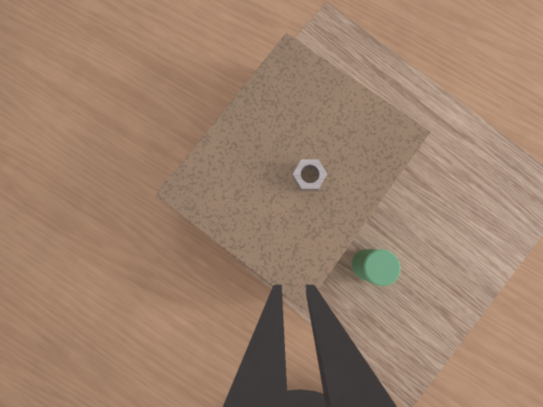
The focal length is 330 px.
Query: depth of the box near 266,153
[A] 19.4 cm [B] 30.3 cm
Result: [B] 30.3 cm
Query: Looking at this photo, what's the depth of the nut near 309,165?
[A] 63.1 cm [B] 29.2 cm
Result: [B] 29.2 cm
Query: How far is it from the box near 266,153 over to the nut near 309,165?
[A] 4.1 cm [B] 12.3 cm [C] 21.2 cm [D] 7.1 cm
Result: [A] 4.1 cm
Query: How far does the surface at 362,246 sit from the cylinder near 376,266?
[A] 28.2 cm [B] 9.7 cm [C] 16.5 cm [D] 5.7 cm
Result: [D] 5.7 cm
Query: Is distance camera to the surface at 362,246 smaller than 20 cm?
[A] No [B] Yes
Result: [A] No
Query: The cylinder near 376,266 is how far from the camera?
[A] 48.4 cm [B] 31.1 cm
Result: [B] 31.1 cm
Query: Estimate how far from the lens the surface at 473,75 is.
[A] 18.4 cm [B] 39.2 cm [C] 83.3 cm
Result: [B] 39.2 cm
